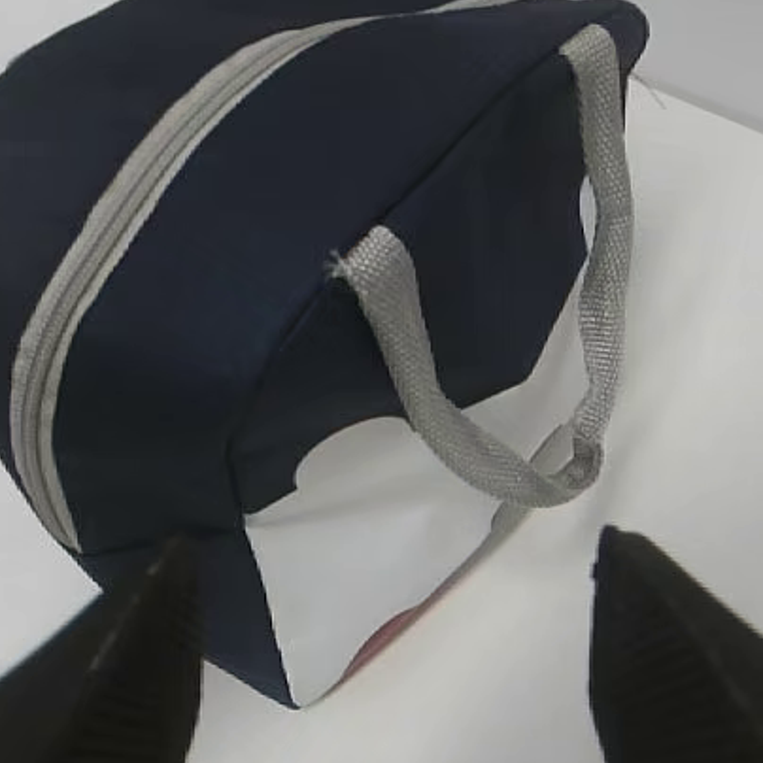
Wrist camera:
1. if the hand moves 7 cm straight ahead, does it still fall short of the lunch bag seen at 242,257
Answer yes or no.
Yes
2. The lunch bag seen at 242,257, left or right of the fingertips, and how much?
Left: 34 mm
